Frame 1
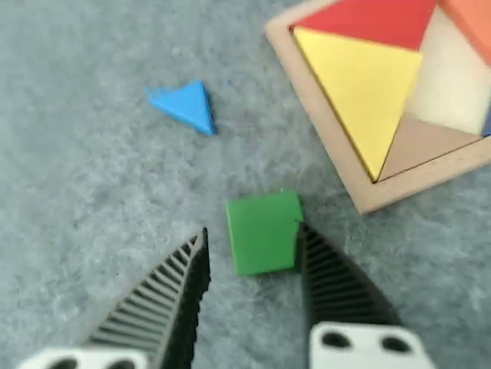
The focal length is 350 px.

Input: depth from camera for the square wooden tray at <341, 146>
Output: 169 millimetres
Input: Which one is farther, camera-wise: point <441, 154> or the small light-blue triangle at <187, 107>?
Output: The small light-blue triangle at <187, 107>
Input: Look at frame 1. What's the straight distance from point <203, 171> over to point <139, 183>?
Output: 38 millimetres
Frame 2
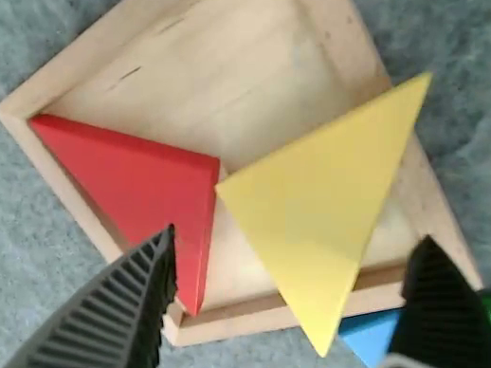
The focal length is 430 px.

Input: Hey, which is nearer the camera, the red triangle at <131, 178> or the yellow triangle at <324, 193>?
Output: The yellow triangle
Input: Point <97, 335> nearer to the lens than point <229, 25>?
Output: Yes
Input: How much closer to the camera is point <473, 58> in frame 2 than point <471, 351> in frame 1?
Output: 27 millimetres
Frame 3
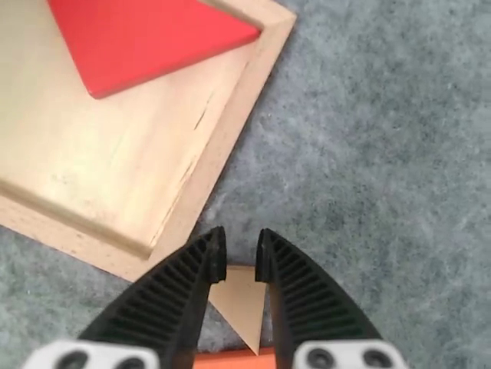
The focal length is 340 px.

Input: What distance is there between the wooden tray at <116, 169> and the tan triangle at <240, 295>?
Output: 71 millimetres
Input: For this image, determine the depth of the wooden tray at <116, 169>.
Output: 139 millimetres
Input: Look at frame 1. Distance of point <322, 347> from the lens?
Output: 70 millimetres
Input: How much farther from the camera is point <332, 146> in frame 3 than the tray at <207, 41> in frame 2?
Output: 26 millimetres
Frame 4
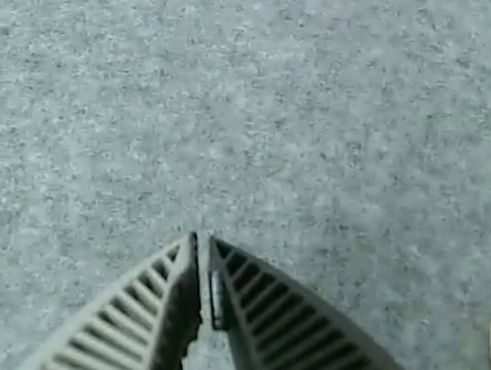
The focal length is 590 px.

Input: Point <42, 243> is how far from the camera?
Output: 208 millimetres
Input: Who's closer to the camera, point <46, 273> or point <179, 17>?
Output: Point <46, 273>
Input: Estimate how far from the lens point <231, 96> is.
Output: 237 millimetres
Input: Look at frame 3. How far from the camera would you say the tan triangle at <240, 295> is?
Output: 141 millimetres
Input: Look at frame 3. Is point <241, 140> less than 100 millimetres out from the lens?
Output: No
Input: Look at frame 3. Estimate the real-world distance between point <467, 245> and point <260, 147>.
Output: 106 millimetres
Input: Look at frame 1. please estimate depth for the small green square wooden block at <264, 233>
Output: 161 millimetres
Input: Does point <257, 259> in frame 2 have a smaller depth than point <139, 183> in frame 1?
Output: Yes
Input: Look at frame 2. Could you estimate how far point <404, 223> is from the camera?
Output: 134 millimetres
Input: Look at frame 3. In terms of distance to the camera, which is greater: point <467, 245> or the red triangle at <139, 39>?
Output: Point <467, 245>
